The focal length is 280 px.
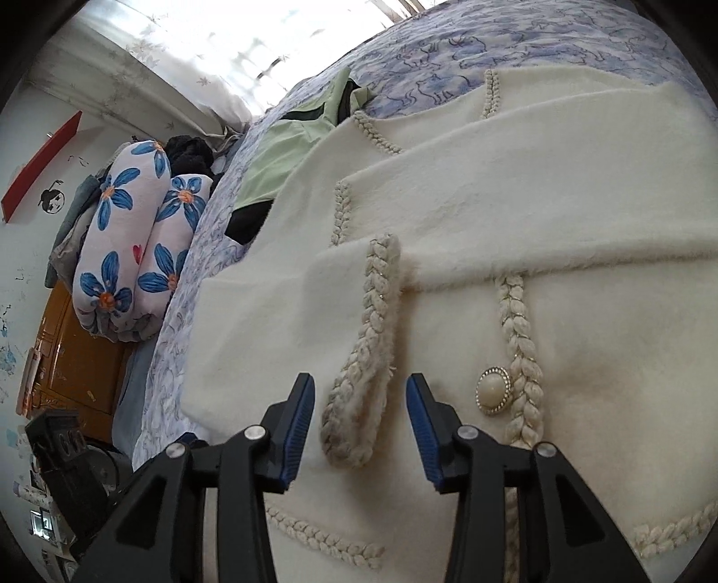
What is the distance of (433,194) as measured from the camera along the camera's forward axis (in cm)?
18.3

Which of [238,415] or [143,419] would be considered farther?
[143,419]

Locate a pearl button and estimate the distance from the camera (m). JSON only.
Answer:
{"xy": [492, 389], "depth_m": 0.110}

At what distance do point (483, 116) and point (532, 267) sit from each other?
0.596 ft

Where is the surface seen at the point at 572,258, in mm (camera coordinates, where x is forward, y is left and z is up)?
(107, -107, 25)

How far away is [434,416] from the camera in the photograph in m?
0.09

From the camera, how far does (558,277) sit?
112 millimetres

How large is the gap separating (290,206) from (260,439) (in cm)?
30.7

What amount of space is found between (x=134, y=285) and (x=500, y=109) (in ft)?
2.86

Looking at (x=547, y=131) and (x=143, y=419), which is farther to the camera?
(x=143, y=419)

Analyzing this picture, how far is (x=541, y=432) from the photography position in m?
0.09

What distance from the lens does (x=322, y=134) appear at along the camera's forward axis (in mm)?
344

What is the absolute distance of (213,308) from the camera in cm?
30.5

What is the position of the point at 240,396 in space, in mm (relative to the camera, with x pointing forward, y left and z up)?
(209, 101, -73)

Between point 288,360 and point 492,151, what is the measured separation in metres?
0.22

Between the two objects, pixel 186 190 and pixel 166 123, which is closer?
pixel 186 190

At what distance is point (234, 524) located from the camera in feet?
0.14

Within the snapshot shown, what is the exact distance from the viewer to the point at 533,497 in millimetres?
51
